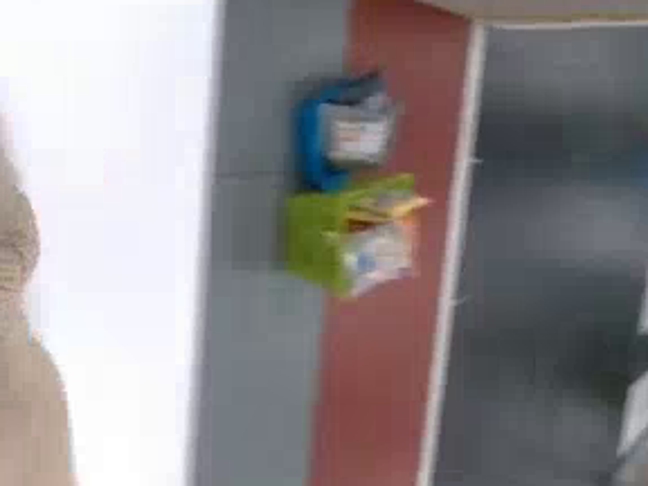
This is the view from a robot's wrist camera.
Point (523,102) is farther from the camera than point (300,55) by 1.4 m.
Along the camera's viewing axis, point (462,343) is 3.5 m out.
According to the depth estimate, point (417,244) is 2.9 m from the camera.
